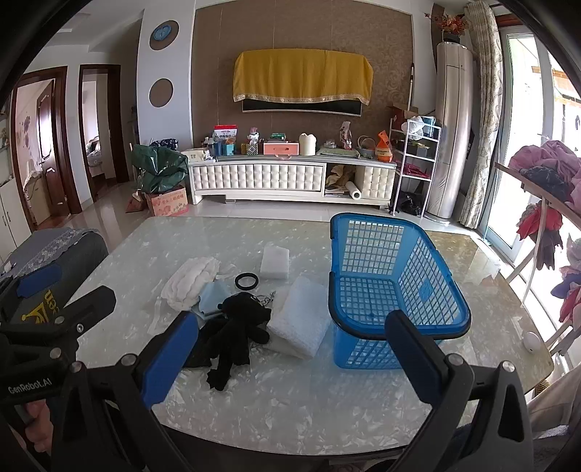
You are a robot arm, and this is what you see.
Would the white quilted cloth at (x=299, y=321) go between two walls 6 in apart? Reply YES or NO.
YES.

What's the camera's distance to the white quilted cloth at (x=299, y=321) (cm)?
30.1 cm.

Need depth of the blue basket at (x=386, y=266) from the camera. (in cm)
42.5 cm.

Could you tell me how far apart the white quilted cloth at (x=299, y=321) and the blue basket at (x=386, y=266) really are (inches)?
9.0 in.

